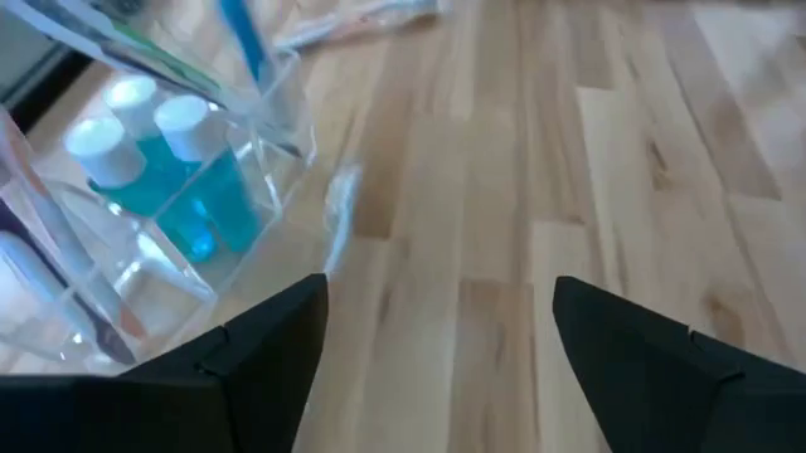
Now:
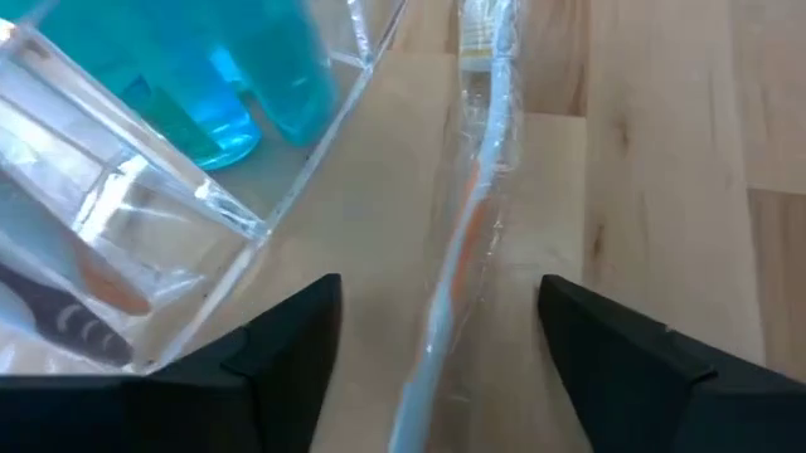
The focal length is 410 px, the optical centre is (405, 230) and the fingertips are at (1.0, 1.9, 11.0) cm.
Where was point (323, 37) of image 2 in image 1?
[253, 194]
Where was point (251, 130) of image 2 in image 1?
[210, 242]
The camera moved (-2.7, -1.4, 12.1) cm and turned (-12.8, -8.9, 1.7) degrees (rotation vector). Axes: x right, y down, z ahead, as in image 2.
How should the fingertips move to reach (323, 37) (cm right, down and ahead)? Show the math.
In image 1: (253, 194)
Lens distortion: small
Without the rotation = (253, 194) rotated by (12.8, 8.9, -1.7) degrees = (315, 106)
Parallax in y = 106 - 37 = 69 px
Pixels from centre = 106 - 230 = -124 px
Depth = (focal length * move down - pixels from centre * move ahead) / parallax = (410 * (-1.4) - (-124) * 12.1) / 69 = (-574 - (-1500.4)) / 69 = 926.4 / 69 = 13.4 cm
Right of the camera = (x - centre x) * depth / focal length = (323 - 405) * 13.4 / 410 = -2.7 cm
Down from the camera = (y - centre y) * depth / focal length = (37 - 230) * 13.4 / 410 = -6.3 cm
From the fingertips = (right, down, depth) - fingertips = (-2.7, -6.3, 13.4) - (1.0, 1.9, 11.0) = (-3.7, -8.2, 2.4) cm
Between the fingers? no
